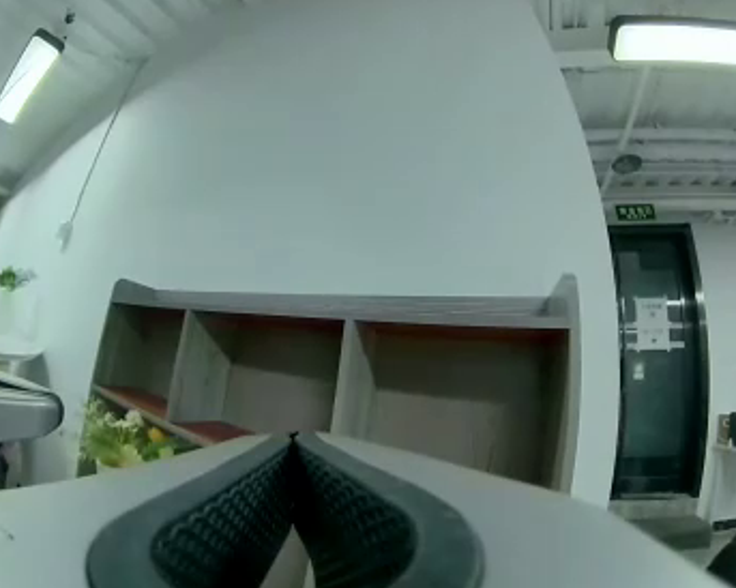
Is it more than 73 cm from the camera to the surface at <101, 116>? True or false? True.
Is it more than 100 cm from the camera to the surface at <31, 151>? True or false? True.
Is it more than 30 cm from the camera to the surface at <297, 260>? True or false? True.
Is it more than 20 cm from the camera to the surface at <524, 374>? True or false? True.
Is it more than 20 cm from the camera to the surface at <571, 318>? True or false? True.
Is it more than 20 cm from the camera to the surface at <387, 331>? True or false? True.
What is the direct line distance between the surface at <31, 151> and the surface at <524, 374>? 453.5 cm.
